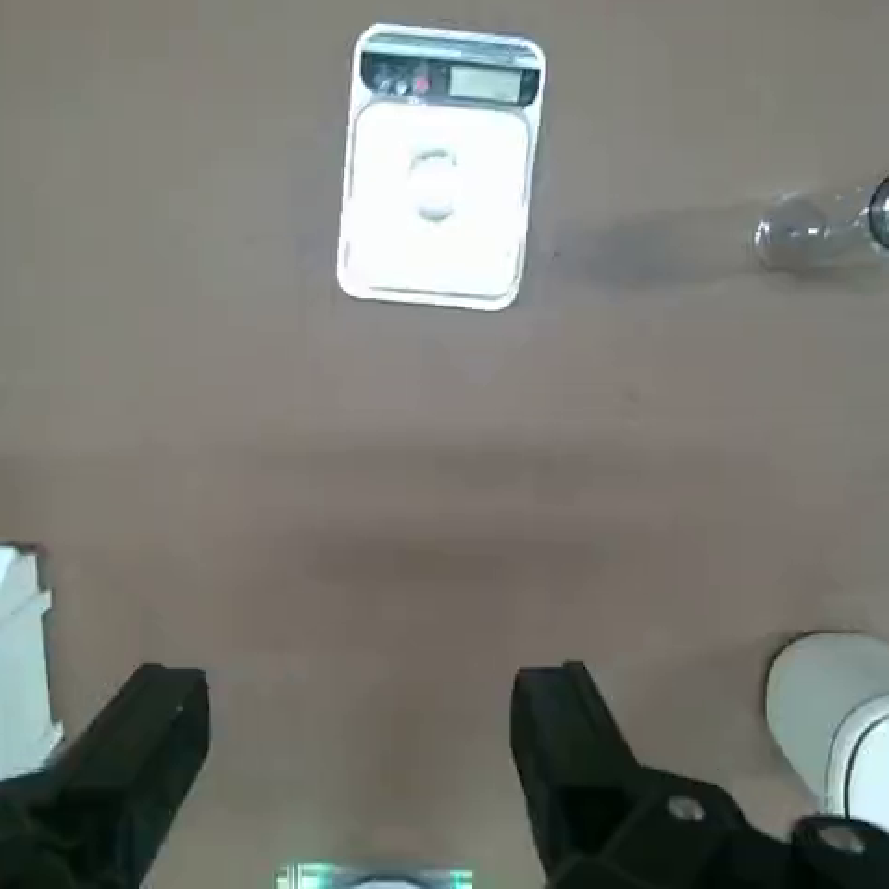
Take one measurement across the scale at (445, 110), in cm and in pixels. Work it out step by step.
Real span ≈ 14.3 cm
Opposite edges: (347, 158), (530, 176)
Span in pixels = √((530 − 347)² + (176 − 158)²) = 184 px
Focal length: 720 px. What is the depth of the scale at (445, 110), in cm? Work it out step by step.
Depth = focal length × real span ÷ span in pixels = 720 × 14.3 ÷ 184 = 56.0 cm
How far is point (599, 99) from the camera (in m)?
0.57
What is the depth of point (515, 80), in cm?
55.5
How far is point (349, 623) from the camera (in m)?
0.67
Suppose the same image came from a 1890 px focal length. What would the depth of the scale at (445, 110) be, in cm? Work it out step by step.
Depth = focal length × real span ÷ span in pixels = 1890 × 14.3 ÷ 184 = 146.9 cm
